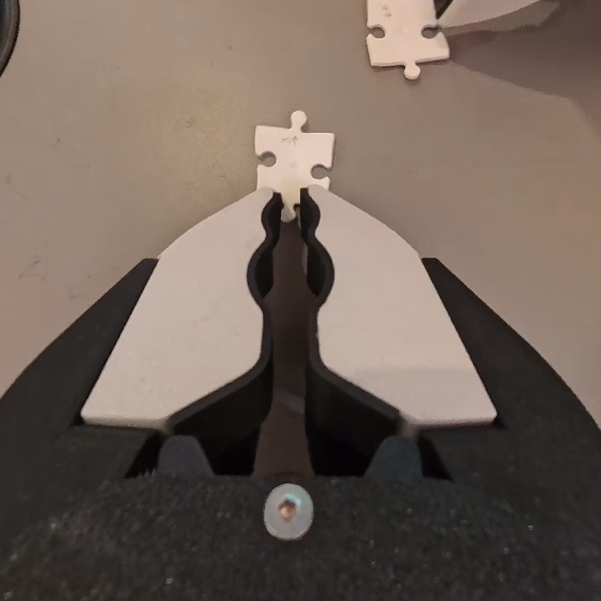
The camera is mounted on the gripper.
- Identify the one closer to the camera: the point at column 591, row 487 or the point at column 164, row 28. Tell me briefly.
- Looks like the point at column 591, row 487.
- As seen in the photo, which lies farther from the camera: the point at column 428, row 376 or the point at column 529, row 338? Tell me briefly.
- The point at column 529, row 338, I'd say.
- What is the distance between the camera and the point at column 167, row 544 in centimetres? Tell me briefly.
- Depth: 5.2 cm.
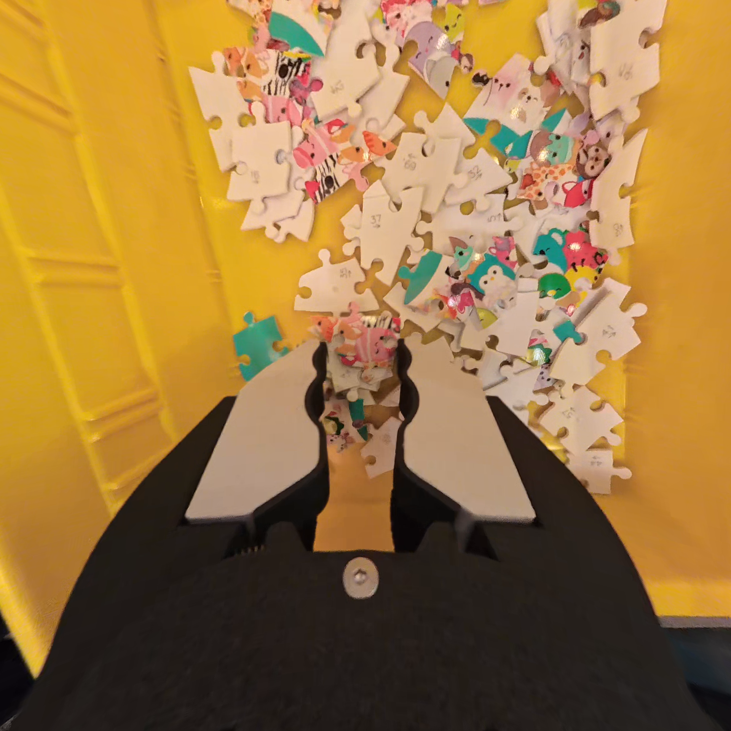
- As seen in the photo, which lies farther from the camera: the point at column 643, row 474 or the point at column 111, row 342? Tell me briefly.
- The point at column 643, row 474, I'd say.
- What is the distance between the camera and the point at column 549, row 390 in centimetres? Tell me briefly.
- Depth: 14.2 cm.
